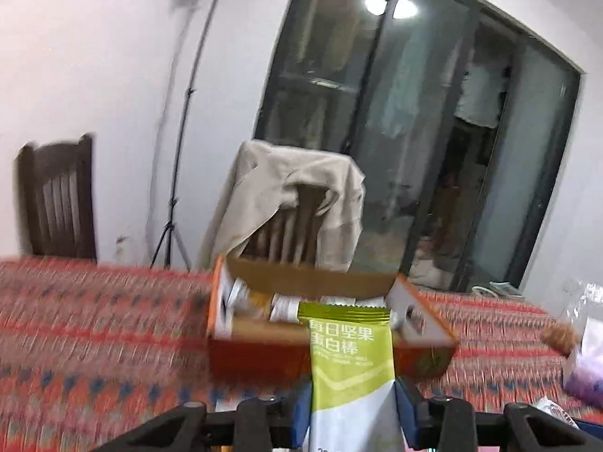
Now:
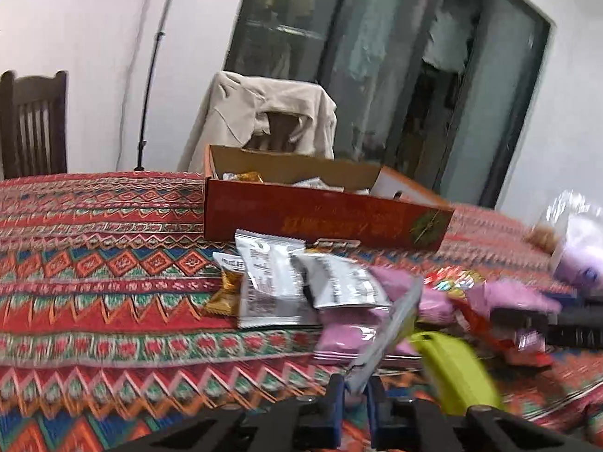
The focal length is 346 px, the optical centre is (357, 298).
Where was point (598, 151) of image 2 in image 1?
out of view
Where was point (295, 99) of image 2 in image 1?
[322, 172]
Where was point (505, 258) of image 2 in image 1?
[514, 375]
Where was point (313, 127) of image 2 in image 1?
[340, 201]
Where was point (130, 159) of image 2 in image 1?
[162, 217]
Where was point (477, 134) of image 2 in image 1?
[509, 192]
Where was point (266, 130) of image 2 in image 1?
[293, 203]
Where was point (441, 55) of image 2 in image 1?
[474, 110]
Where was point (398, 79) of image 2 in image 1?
[430, 137]
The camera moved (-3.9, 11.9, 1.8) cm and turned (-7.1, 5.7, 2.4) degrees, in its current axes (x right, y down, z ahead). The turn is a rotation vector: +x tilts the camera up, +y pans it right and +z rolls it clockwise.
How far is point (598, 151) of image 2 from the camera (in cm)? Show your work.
In image 1: out of view, so can't triangulate
Estimated depth ~ 203.3 cm
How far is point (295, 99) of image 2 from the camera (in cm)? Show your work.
In image 1: (322, 172)
Lens distortion: too large to triangulate
Estimated depth ~ 109.5 cm
